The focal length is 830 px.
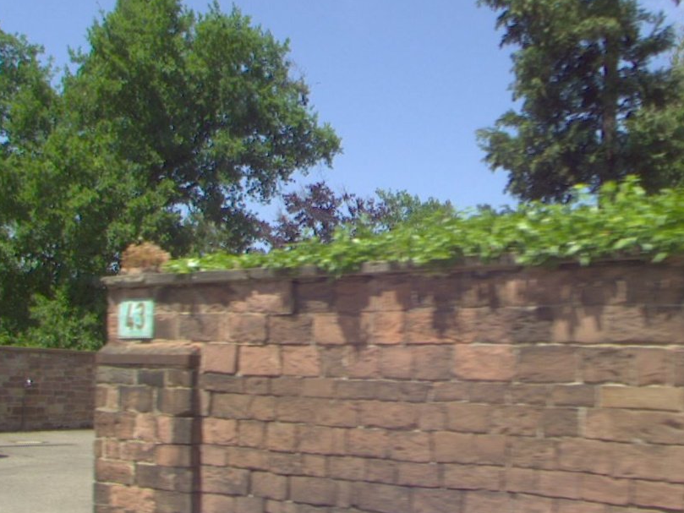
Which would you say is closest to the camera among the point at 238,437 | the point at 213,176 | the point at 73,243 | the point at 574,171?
the point at 238,437

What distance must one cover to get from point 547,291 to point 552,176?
19.5 feet

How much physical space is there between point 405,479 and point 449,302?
1089 millimetres

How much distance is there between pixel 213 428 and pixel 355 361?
1.30 m

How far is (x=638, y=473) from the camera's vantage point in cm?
422

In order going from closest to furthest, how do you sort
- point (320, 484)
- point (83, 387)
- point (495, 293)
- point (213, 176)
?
point (495, 293) < point (320, 484) < point (83, 387) < point (213, 176)

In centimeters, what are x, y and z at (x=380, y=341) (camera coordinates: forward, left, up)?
(529, -25, -53)

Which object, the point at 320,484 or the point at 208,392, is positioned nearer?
the point at 320,484

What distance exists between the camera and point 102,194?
3001 cm

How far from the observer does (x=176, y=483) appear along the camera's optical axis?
6.03m

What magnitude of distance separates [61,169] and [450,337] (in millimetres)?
26560

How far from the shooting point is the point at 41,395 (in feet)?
65.3

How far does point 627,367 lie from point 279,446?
2445mm

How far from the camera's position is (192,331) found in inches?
244

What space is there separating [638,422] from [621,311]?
59 centimetres

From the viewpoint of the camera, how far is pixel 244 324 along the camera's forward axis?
5890 millimetres

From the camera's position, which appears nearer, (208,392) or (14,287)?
(208,392)

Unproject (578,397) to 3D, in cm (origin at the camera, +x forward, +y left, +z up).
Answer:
(448, -131, -75)

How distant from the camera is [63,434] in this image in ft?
61.4

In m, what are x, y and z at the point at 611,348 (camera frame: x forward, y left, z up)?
(4.45, -1.48, -0.48)

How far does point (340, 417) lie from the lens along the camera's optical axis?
17.7ft

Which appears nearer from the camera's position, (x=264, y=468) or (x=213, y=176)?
(x=264, y=468)

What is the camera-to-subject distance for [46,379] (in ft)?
66.0
